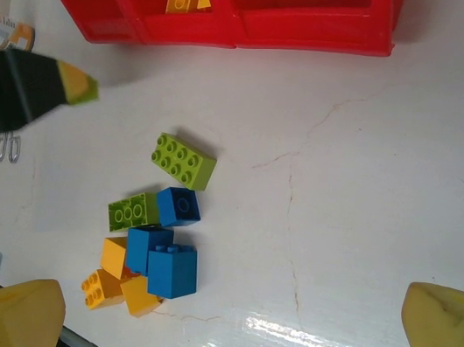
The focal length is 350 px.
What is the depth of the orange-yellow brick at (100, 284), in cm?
35.9
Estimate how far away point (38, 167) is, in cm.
54.4
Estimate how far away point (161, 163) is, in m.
0.327
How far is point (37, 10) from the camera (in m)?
0.608
